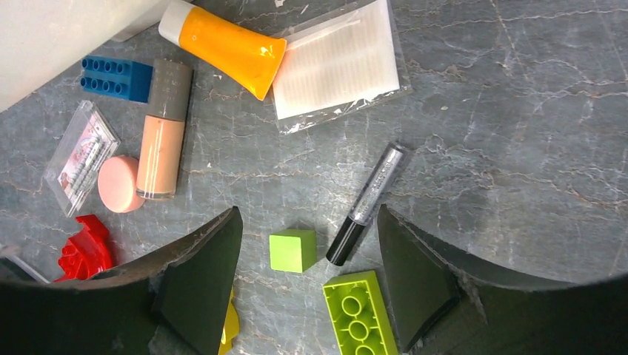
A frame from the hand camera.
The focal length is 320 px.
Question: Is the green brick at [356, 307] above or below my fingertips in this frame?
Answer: below

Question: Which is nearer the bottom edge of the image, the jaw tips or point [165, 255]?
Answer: point [165, 255]

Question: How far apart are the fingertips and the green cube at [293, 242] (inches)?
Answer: 2.8 in

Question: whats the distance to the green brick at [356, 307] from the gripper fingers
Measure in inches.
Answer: 3.6 in

